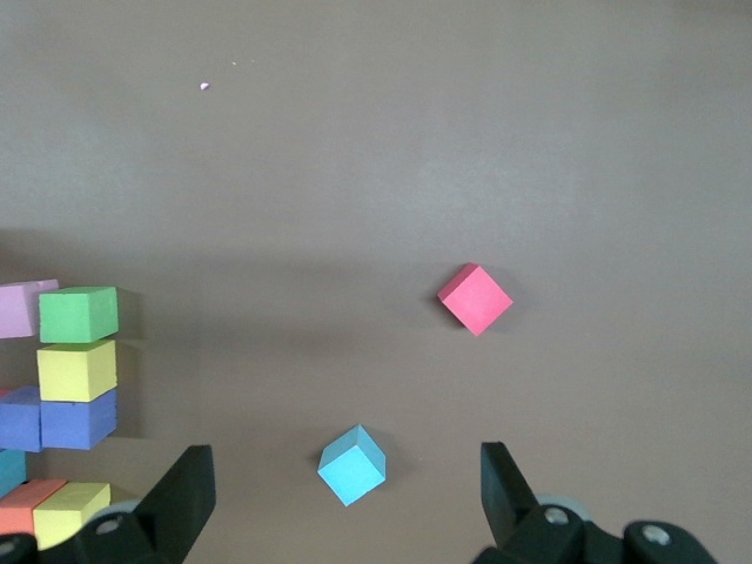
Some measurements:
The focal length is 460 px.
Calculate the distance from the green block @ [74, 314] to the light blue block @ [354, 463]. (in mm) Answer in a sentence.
distance from the green block @ [74, 314] to the light blue block @ [354, 463] is roughly 372 millimetres

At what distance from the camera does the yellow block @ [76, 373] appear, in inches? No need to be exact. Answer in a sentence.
The yellow block @ [76, 373] appears at a camera distance of 21 inches.

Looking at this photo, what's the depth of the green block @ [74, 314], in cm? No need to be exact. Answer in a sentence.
The distance from the camera to the green block @ [74, 314] is 52 centimetres.

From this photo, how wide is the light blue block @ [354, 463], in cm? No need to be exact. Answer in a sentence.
For the light blue block @ [354, 463], the width is 8 centimetres.

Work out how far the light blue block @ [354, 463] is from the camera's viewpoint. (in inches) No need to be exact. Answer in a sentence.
The distance from the camera to the light blue block @ [354, 463] is 22 inches.

